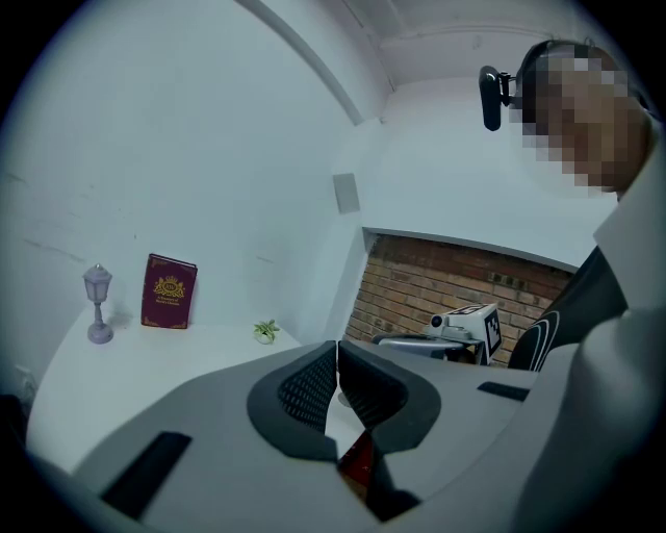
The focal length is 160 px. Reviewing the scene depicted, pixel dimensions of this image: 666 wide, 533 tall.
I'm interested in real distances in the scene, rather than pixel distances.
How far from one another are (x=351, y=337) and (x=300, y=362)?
95.4 cm

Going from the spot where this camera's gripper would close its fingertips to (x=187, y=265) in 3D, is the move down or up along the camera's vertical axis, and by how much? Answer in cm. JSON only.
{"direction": "up", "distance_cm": 5.0}

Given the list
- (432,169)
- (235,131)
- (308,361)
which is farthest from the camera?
(432,169)

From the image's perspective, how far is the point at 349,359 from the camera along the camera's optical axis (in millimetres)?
87

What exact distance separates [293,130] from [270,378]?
0.86m

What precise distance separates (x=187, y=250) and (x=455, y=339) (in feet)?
2.27

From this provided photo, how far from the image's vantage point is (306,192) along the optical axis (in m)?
0.72

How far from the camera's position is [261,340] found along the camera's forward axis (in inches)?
20.89

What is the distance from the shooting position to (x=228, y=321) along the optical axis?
0.55 metres

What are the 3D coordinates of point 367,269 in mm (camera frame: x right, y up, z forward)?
(215, -27, 977)

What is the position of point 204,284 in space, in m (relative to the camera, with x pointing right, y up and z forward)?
(-0.458, -0.071, 0.464)

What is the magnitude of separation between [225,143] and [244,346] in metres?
0.71

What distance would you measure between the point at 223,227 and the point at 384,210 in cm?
78.4

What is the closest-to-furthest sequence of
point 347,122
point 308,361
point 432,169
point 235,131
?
point 308,361
point 235,131
point 432,169
point 347,122

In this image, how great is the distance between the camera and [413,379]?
53 mm

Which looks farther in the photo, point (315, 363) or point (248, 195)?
point (248, 195)

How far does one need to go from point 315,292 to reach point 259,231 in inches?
17.93

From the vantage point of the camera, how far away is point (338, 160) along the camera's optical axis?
819 millimetres

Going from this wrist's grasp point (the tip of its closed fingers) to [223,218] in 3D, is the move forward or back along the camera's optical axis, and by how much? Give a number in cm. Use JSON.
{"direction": "forward", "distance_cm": 36.4}

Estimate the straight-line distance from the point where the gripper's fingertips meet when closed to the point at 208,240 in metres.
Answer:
0.57

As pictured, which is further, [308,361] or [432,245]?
[432,245]

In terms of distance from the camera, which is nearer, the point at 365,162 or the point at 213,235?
the point at 213,235

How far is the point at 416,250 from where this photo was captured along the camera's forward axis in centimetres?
82.7

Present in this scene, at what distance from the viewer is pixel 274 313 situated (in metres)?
0.71

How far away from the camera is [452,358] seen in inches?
5.69

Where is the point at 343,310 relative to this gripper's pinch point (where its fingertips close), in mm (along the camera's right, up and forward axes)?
(53, -223, 811)

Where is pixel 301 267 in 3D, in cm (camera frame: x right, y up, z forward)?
(-16.6, -1.1, 79.1)
